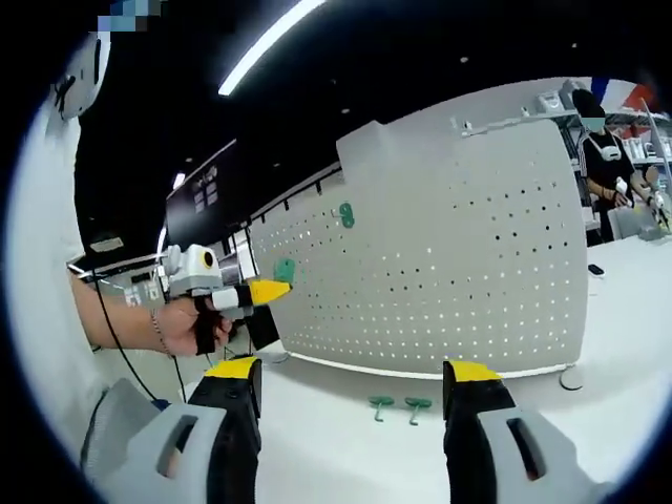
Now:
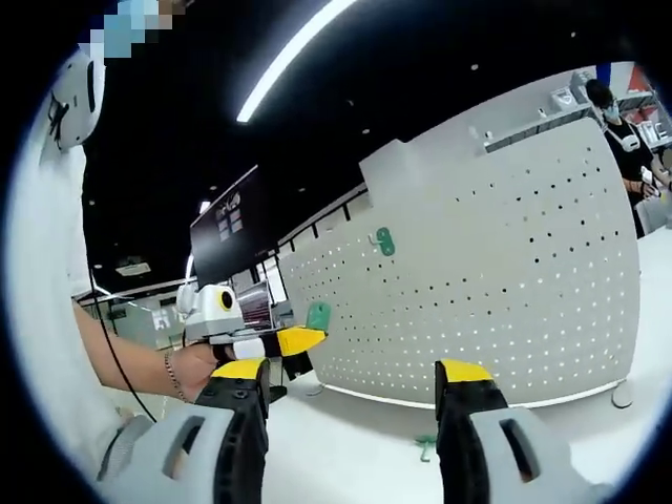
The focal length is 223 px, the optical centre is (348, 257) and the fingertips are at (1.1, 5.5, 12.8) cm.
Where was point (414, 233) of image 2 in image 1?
[377, 210]
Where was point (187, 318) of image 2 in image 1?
[172, 276]
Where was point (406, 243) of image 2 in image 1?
[368, 218]
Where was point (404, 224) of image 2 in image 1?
[368, 201]
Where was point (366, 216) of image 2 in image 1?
[332, 192]
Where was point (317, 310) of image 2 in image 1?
[283, 265]
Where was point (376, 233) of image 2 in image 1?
[339, 208]
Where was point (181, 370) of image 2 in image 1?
[165, 322]
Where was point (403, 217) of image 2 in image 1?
[368, 195]
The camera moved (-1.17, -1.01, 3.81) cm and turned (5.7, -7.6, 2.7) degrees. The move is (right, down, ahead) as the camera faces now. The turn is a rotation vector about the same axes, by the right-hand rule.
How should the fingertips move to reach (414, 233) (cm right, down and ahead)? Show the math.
Match in image 1: (377, 210)
Lens distortion: too large to triangulate
Depth by eye ≈ 30.9 cm
Right of the camera ≈ 9.5 cm
Down from the camera ≈ -3.5 cm
Offset = (right, down, depth) - fingertips = (9.5, -3.5, 30.9) - (1.1, 5.5, 12.8) = (8.4, -9.0, 18.1) cm
If I closed now, would that point be between the fingertips? no
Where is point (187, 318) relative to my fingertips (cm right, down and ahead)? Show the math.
Match in image 1: (172, 276)
Lens distortion: too large to triangulate
Depth by eye ≈ 21.5 cm
Right of the camera ≈ -19.9 cm
Down from the camera ≈ 7.5 cm
Offset = (right, down, depth) - fingertips = (-19.9, 7.5, 21.5) - (1.1, 5.5, 12.8) = (-21.0, 2.0, 8.7) cm
If I closed now, would that point be between the fingertips? no
